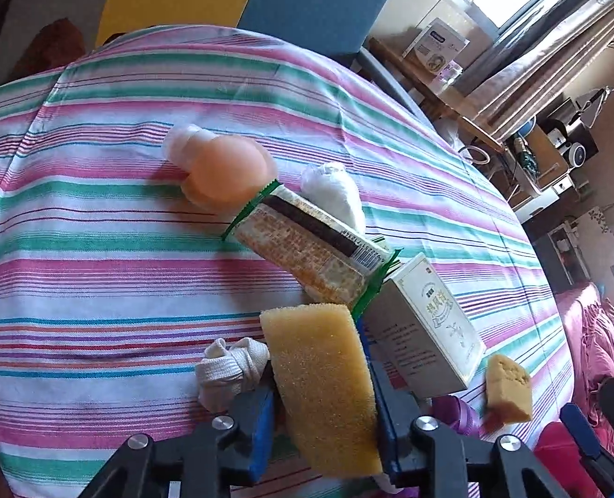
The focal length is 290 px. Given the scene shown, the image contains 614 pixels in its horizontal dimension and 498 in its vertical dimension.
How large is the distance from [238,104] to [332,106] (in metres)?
0.120

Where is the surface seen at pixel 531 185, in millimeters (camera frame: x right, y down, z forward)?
(1290, -434, 1278)

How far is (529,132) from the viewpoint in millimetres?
1443

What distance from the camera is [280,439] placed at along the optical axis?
0.138 meters

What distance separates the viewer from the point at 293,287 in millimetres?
199

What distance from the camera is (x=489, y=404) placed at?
208 mm

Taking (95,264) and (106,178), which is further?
(106,178)

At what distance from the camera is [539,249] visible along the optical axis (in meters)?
1.926

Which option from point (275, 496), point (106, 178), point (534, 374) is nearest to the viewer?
point (275, 496)

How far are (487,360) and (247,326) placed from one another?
261 mm

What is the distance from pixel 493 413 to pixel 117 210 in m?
0.384

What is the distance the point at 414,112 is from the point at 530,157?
4.264 feet

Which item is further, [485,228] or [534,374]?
[485,228]

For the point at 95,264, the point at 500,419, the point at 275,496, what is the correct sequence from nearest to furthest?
the point at 275,496 < the point at 95,264 < the point at 500,419

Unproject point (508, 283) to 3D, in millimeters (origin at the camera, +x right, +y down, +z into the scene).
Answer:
(319, 43, 374)

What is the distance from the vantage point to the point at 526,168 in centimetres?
128.1

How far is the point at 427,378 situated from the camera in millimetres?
179

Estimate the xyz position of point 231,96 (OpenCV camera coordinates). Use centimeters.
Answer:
(-8.1, -16.4, 26.7)

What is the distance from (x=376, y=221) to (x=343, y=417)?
0.224 m

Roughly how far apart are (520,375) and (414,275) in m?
0.190

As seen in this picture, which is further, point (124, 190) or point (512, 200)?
point (512, 200)

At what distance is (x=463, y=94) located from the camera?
120.8cm

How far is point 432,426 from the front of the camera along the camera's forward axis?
65 mm
